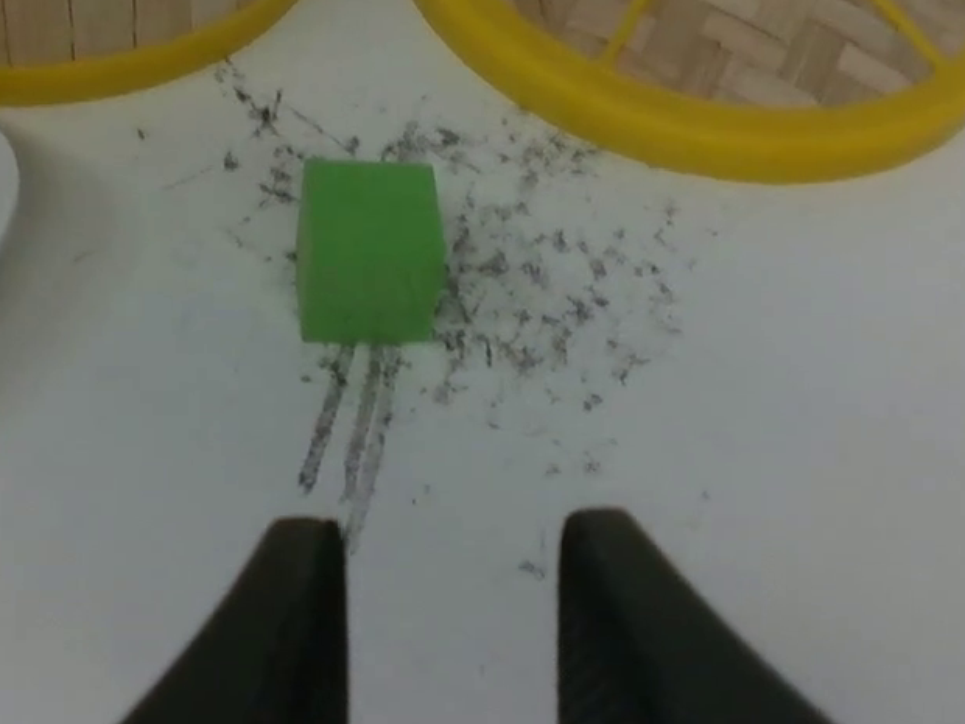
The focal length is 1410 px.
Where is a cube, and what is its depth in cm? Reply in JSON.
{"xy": [372, 231], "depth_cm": 35.9}
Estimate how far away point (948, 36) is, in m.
0.463
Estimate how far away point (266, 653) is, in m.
0.091
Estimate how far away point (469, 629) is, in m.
0.329
